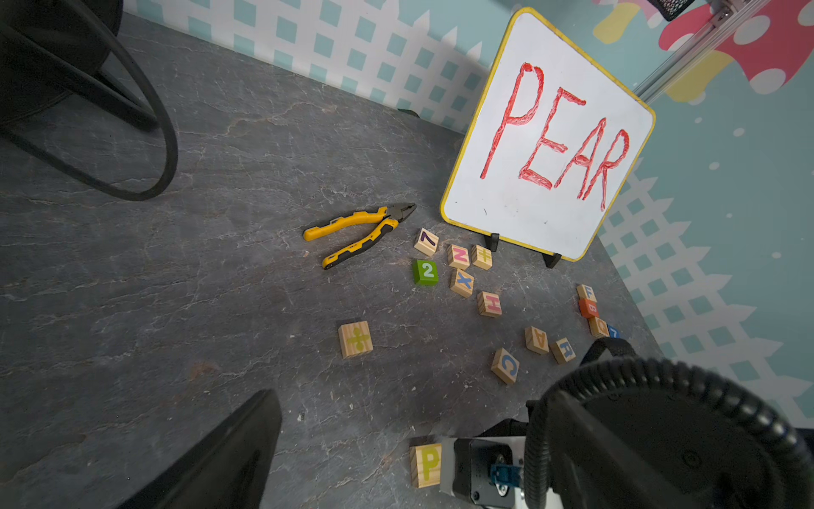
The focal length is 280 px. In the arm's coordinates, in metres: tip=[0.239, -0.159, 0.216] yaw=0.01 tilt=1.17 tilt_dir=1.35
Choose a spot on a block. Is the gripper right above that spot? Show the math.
Block: at (425, 454)
Spot straight below the gripper: (300, 448)
Gap right in the picture ~ 0.115 m
Gap up in the picture ~ -0.003 m
Picture right, in the arm's axes = (cos(yaw), sin(yaw)) = (cos(0.01), sin(0.01)) = (1.000, 0.010)
Picture up, in the arm's axes = (-sin(yaw), cos(yaw)) = (-0.010, 1.000)
Move = gap right * picture right + gap up * picture up = 0.115 * (1.000, 0.010) + (-0.003) * (-0.010, 1.000) = (0.115, -0.002) m
New position = tip + move = (0.239, -0.159) + (0.115, -0.002) = (0.354, -0.161) m
Distance to move = sqrt(0.115**2 + (-0.002)**2) = 0.115 m
Lined up (within 0.02 m)? 0.115 >= 0.02, so no
